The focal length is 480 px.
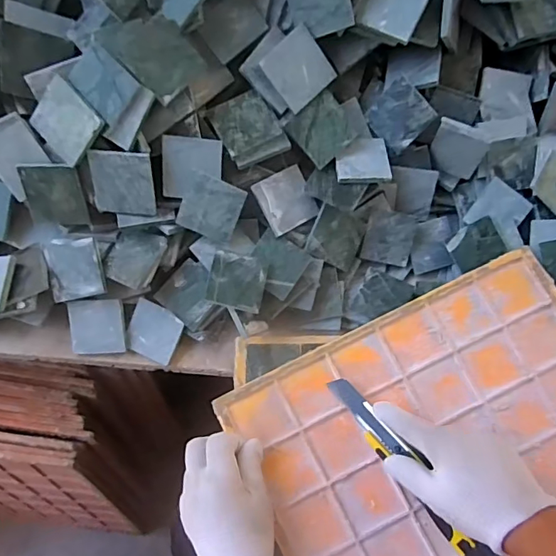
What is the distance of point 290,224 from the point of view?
1.490ft

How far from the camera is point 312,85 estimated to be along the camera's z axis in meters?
0.45

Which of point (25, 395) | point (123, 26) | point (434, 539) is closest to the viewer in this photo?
point (434, 539)

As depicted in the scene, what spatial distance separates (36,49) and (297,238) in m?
0.25

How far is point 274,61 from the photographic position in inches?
17.53

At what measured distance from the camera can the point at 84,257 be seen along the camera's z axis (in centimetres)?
45.3

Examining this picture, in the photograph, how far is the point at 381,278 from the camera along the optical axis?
0.47 m

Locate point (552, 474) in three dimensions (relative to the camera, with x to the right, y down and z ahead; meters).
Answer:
(0.235, 0.167, 0.374)

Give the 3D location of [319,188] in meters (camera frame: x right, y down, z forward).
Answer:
(0.039, -0.075, 0.454)

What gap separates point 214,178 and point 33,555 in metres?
0.78

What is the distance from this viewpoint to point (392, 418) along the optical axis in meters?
0.37

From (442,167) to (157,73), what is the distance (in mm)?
269

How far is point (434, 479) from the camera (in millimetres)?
322

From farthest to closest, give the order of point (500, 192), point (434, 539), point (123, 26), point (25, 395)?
point (25, 395), point (500, 192), point (123, 26), point (434, 539)

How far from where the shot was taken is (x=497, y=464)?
303 millimetres

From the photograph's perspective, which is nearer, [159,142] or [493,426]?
[493,426]

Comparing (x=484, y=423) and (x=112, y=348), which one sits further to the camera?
(x=112, y=348)

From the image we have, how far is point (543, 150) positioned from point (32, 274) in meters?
0.49

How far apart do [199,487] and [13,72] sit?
1.182 feet

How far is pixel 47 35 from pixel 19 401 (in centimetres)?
39.5

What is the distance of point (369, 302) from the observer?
1.515ft

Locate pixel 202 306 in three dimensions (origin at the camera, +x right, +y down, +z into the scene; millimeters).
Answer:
(-69, 30, 453)
